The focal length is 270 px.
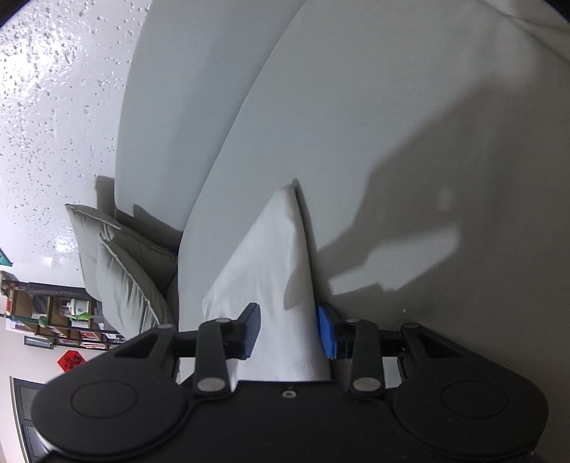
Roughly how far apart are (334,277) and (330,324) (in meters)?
0.051

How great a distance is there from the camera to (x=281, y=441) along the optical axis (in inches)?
1.60

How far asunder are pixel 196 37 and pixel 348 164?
38.5 cm

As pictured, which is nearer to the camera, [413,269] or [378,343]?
[378,343]

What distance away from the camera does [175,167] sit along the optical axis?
558 millimetres

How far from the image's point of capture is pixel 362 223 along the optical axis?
5.33 inches

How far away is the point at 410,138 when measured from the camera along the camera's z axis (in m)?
0.112

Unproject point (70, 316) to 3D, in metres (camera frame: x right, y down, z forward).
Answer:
(-1.488, 0.455, 1.285)

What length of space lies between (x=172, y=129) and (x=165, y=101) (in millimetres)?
69

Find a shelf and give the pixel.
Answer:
[46, 313]

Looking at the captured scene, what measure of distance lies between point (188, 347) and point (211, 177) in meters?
0.446

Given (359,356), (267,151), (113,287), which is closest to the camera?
(359,356)

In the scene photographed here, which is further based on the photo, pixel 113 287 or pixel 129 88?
pixel 113 287

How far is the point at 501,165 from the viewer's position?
73 millimetres

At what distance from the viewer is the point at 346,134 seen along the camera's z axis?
0.520 ft

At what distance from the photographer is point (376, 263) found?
12.3cm

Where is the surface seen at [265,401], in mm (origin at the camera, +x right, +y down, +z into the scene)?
(-6, 34, 52)

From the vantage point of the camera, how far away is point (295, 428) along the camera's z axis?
0.145ft
